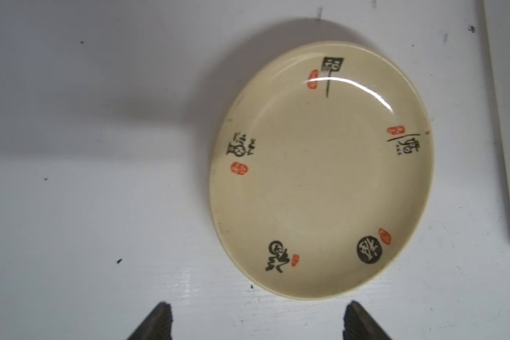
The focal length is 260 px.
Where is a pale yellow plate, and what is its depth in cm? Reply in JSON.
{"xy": [323, 161], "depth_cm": 17.2}
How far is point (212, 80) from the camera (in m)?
0.149
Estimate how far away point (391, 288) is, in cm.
20.8
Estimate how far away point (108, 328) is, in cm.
15.9
